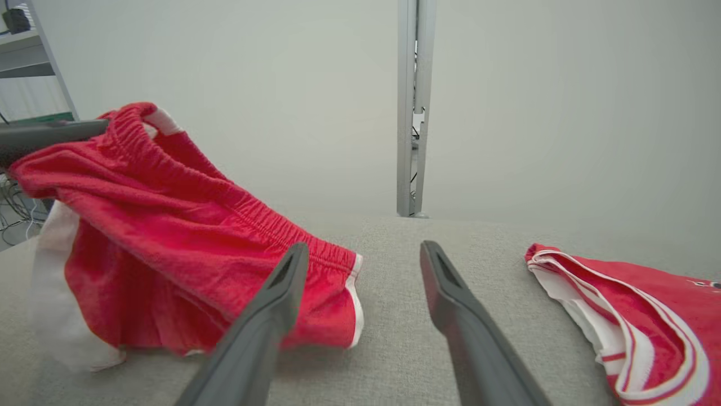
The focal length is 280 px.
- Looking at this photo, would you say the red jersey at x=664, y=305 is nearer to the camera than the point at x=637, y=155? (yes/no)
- yes
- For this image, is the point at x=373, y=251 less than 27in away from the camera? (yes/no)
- yes
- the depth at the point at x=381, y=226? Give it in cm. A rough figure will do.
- 40cm
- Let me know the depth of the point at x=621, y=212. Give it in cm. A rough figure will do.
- 59cm
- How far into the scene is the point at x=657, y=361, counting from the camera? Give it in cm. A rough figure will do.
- 16cm
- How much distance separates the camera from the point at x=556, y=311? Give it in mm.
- 239mm
